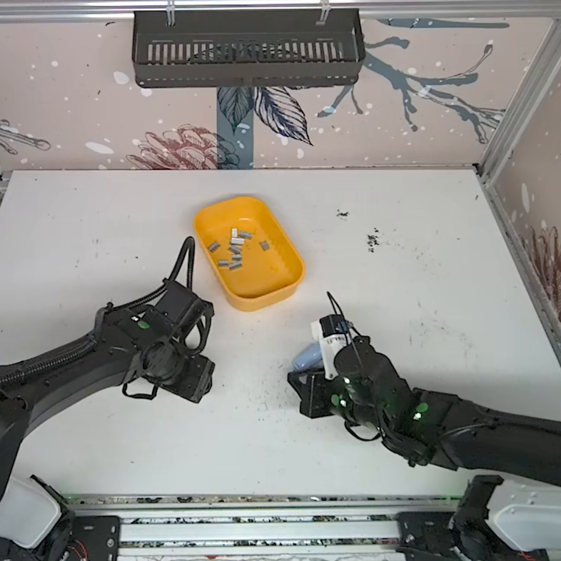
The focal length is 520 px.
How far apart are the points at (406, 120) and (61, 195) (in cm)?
81.3
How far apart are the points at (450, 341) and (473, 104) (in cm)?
52.6
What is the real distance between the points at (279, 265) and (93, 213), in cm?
43.2
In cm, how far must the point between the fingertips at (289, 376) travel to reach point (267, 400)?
6.9
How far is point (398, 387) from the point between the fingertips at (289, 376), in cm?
22.8
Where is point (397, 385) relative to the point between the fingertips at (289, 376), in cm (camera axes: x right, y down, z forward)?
11.0, -4.8, -19.3
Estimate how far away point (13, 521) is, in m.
0.570
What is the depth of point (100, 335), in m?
0.600
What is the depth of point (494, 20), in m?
0.989
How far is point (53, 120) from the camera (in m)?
1.162
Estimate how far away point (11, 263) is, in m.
1.083
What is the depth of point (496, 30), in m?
1.003
